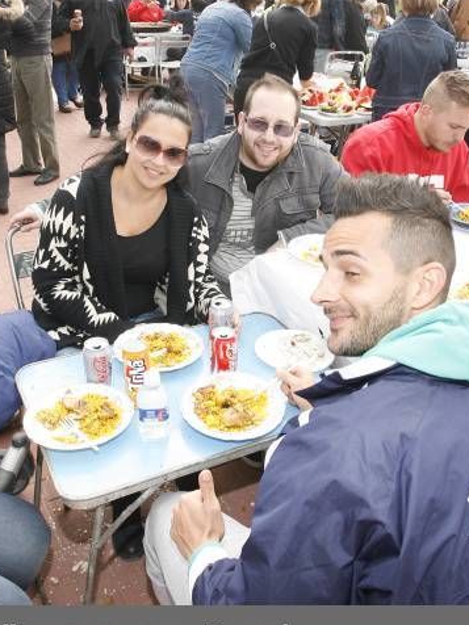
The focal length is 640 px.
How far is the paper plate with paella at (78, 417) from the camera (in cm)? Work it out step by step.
Edge pixels: (22, 422), (133, 412)
Real size ≈ 34.2 cm
Size in the image = √((133 - 22)² + (422 - 412)²) = 111 px
Distance from the camera = focal length × real size / size in the image = 640 × 34.2 / 111 = 197.2 cm
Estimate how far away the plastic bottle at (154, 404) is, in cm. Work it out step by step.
Edge pixels: (148, 369), (156, 440)
Real size ≈ 21.4 cm
Size in the image = √((156 - 148)² + (440 - 369)²) = 71 px
Distance from the camera = focal length × real size / size in the image = 640 × 21.4 / 71 = 192.9 cm
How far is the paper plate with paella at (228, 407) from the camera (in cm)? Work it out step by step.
Edge pixels: (182, 407), (286, 407)
Real size ≈ 33.5 cm
Size in the image = 286 - 182 = 104 px
Distance from the camera = focal length × real size / size in the image = 640 × 33.5 / 104 = 206.2 cm
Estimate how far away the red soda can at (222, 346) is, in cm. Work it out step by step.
Edge pixels: (223, 326), (224, 371)
Real size ≈ 15.8 cm
Size in the image = √((224 - 223)² + (371 - 326)²) = 45 px
Distance from the camera = focal length × real size / size in the image = 640 × 15.8 / 45 = 224.7 cm
